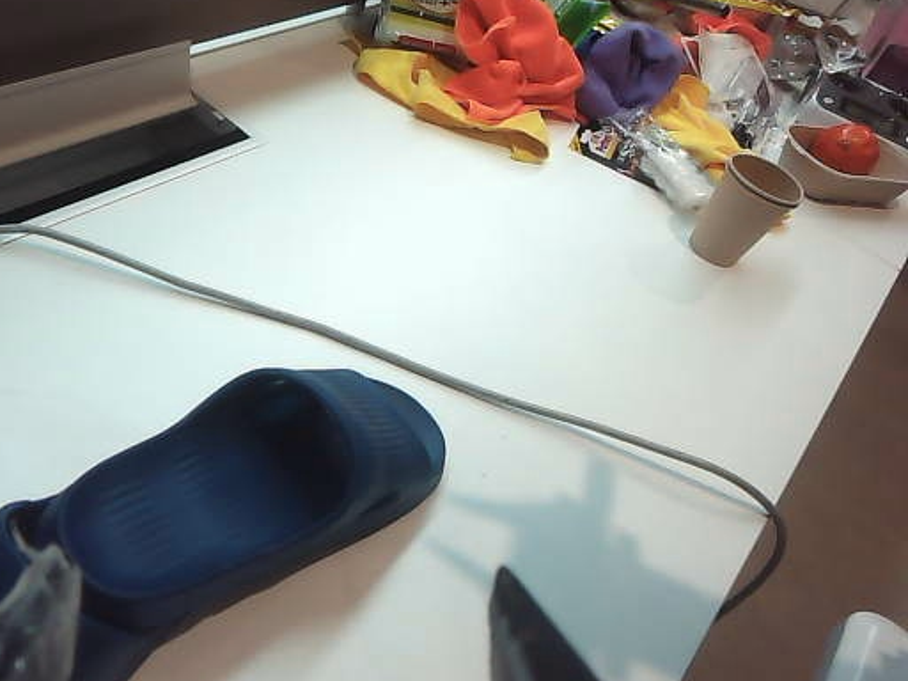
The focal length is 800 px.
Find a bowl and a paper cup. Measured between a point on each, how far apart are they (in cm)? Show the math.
Bowl: pixel (852, 187), depth: about 98.1 cm
Paper cup: pixel (740, 210), depth: about 79.8 cm
Difference in the image plane: about 22.6 cm
Depth difference = 98.1 - 79.8 = 18.3 cm
Total distance = sqrt(difference in the image plane^2 + depth difference^2) = sqrt(22.6^2 + 18.3^2) = 29.1 cm
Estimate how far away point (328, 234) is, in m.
0.72
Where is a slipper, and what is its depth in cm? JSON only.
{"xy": [234, 485], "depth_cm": 46.8}
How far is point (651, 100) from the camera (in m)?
0.99
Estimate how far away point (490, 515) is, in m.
0.56
